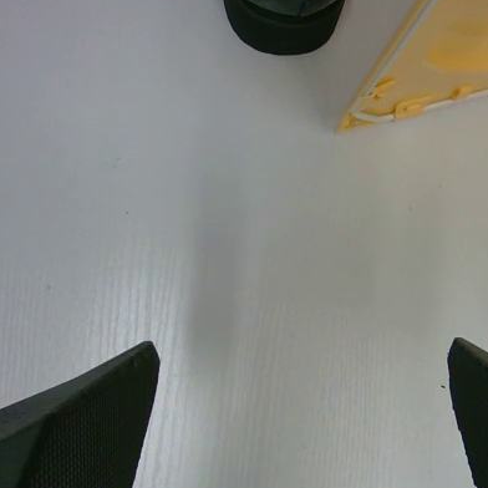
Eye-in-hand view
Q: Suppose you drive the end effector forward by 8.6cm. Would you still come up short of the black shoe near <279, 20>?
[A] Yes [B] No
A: A
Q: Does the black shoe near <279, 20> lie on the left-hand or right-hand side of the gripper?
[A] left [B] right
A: A
